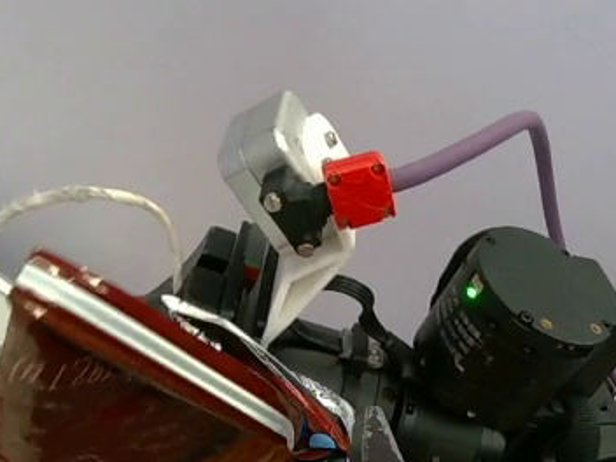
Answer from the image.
Query: Compute the depth of the red packet near <121, 434> in camera coordinates. A rough figure will do.
Result: 12 cm
Query: How far back is the point at <149, 156> relative to the point at <279, 293>, as seen by the camera? A rough figure will do.
Result: 43 cm
Query: Quick one: the point at <602, 340> nearer the lens than the point at <42, 396>?
Result: no
Query: What's the distance to the point at <114, 352> from the camera position? A rough figure will do.
Result: 11 cm
Query: Which is the more distant of the point at <468, 329> and the point at <321, 77>?
Result: the point at <321, 77>
Query: What is the Euclidean distance between the point at <114, 352> and the red packet near <121, 434>? A rough figure will do.
Result: 2 cm
Query: How far from the point at <602, 340> is the point at <279, 293>? A rough figure will do.
Result: 11 cm
